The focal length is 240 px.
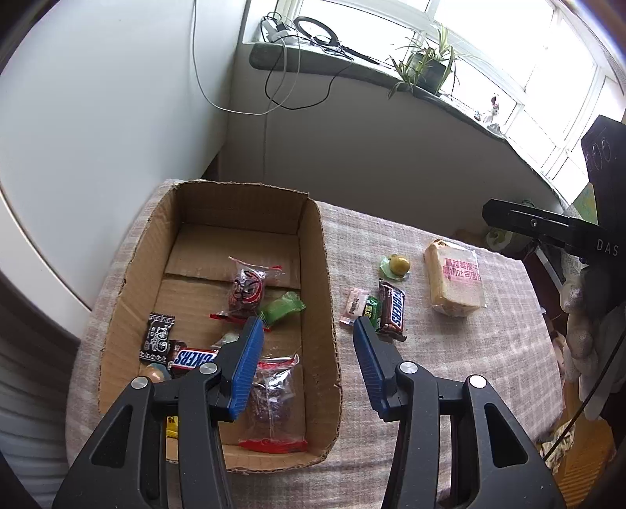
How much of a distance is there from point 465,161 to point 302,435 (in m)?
0.858

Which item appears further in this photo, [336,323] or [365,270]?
[365,270]

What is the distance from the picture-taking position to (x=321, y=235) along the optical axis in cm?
23.5

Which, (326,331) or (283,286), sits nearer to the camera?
(326,331)

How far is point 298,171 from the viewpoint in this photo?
71.4 centimetres

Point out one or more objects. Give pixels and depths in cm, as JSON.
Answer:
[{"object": "box", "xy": [329, 313], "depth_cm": 18.8}]

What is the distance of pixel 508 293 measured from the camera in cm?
36.5

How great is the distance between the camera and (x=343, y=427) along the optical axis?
0.184 m

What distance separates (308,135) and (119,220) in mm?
547

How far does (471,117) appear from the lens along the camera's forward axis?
0.526 m

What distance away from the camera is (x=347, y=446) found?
173mm

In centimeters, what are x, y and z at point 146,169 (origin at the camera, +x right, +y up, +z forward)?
(-23.6, 13.4, 27.6)

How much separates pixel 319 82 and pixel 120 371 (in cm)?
68.3

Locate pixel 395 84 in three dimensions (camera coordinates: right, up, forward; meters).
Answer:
(0.230, 0.466, 0.481)

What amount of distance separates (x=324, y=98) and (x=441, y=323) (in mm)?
590

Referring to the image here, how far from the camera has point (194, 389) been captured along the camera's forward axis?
63mm

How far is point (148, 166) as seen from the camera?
0.918ft

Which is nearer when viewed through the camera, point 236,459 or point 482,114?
point 236,459
